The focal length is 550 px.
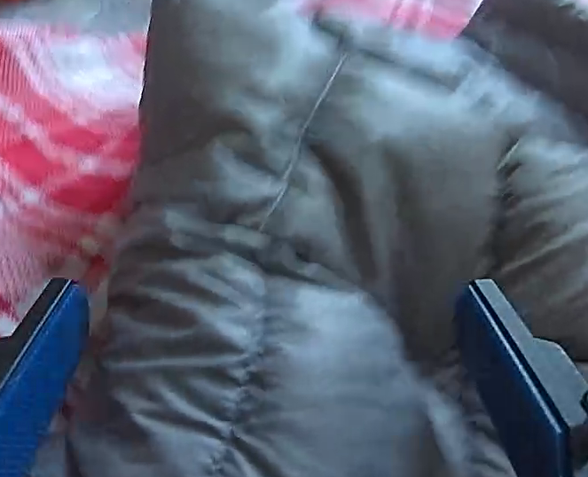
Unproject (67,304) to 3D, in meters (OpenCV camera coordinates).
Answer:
(-0.044, 0.014, 0.101)

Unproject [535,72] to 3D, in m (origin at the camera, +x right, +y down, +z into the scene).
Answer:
(0.132, -0.085, 0.269)

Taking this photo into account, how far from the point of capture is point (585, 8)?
10.38 inches

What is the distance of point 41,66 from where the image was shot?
27.1 centimetres

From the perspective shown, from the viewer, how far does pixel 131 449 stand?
0.350ft

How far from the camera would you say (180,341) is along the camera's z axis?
12.2cm

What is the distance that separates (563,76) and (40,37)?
0.996 feet

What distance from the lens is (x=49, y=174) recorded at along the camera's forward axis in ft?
0.658

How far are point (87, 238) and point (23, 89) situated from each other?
11.8cm

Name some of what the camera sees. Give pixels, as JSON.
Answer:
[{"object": "grey puffer jacket", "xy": [442, 220]}]

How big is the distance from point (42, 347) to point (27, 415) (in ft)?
0.044

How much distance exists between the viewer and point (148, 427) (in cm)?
11.1

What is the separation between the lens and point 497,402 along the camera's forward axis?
0.294 ft

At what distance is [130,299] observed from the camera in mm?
130
